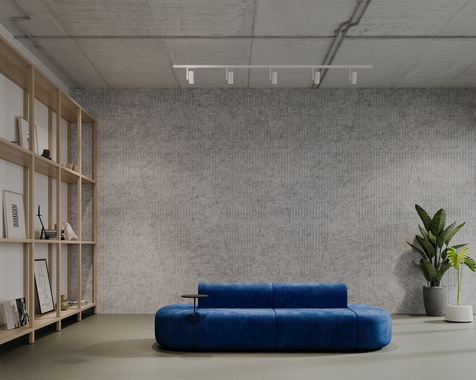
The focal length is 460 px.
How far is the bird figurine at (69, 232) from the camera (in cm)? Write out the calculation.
Edges: (66, 222), (70, 240)
Physical span: about 26.7 cm
Span in pixels = sqrt((70 - 66)^2 + (240 - 222)^2) = 18 px
Depth = focal length * physical span / span in pixels = 460 * 26.7 / 18 = 682.3 cm
